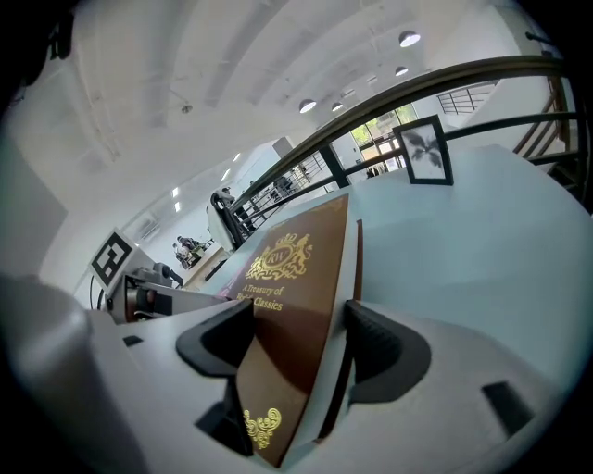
Give the pixel coordinates of the cover.
Answer: <292, 305>
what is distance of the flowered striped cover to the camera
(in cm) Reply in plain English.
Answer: I can't tell, because I don't see any flowered striped cover.
Give me the range from the camera to the point at <227, 232>. (in cm) Reply in plain English.
Answer: I'd estimate 103.9 centimeters.
